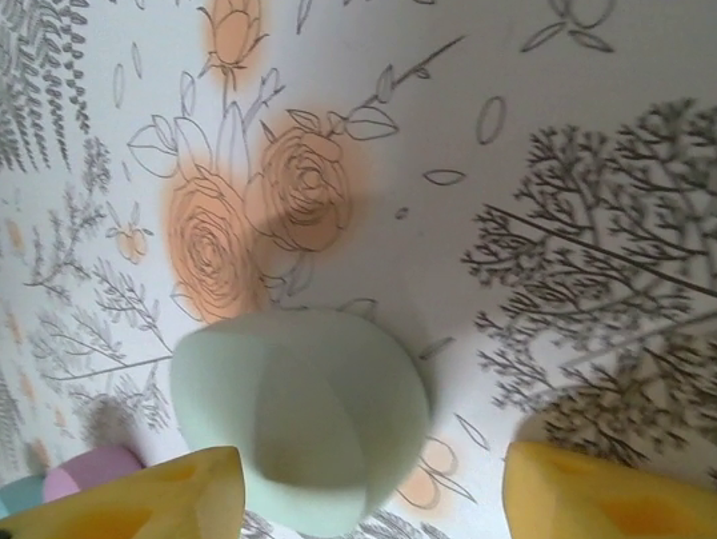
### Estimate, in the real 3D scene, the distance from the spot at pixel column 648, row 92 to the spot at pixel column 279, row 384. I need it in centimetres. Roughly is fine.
about 7 cm

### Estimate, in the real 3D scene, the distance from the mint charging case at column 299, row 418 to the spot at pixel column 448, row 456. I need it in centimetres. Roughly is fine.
about 3 cm

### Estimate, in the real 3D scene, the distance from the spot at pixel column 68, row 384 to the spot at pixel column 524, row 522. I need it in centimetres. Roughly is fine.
about 23 cm

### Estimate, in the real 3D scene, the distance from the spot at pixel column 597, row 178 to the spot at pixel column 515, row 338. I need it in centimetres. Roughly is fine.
about 3 cm

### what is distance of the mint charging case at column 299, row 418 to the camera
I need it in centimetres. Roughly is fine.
about 9 cm

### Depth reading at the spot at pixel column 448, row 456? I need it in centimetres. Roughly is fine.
about 10 cm

